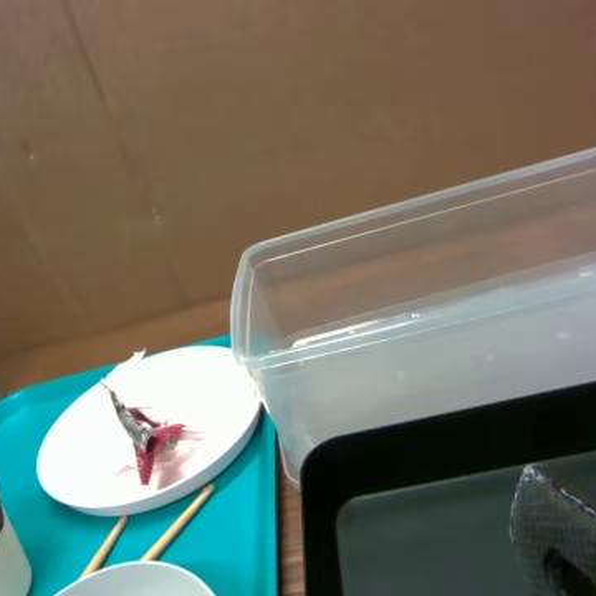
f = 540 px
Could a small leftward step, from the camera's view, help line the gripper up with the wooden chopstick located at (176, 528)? yes
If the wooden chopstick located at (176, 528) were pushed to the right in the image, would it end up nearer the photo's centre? yes
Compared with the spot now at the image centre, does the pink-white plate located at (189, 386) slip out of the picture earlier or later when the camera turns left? later
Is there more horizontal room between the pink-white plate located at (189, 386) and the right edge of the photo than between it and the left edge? yes
